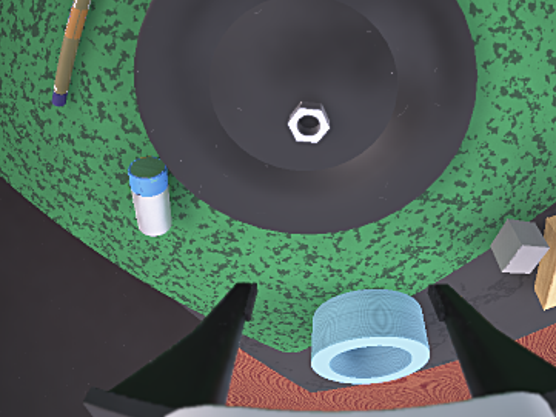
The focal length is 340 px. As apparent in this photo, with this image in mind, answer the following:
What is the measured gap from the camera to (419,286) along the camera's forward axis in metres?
0.273

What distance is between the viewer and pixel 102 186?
0.797 feet

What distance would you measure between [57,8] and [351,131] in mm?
202

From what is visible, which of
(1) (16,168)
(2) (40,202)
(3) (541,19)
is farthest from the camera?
(2) (40,202)

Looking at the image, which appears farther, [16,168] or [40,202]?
[40,202]

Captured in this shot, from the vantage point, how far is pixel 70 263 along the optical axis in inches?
19.94

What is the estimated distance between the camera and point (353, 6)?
139 millimetres

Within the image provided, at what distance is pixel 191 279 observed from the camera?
0.987 ft

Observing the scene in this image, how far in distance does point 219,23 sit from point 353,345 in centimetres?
24.6

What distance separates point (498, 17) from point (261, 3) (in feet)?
0.411

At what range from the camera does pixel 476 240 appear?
9.12 inches

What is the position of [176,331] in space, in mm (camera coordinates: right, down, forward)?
(-217, 257, 659)

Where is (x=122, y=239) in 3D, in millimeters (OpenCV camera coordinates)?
(-139, 29, 279)

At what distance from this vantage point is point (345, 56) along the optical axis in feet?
0.514

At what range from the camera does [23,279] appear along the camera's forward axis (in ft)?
1.376

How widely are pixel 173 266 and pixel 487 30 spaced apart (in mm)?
296
